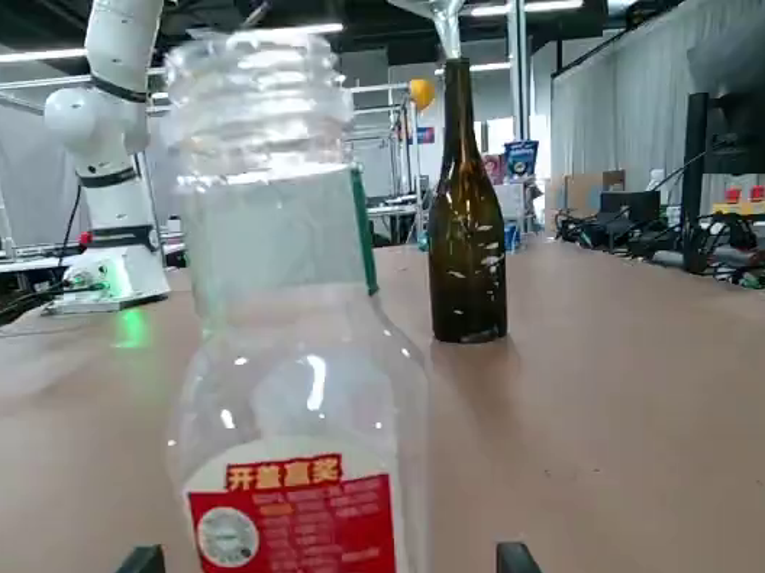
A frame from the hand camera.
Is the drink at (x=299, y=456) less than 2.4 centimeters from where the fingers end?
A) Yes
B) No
B) No

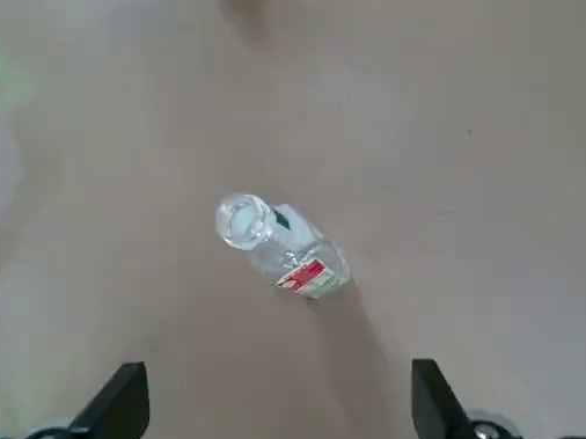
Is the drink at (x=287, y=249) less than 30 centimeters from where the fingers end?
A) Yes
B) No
A) Yes

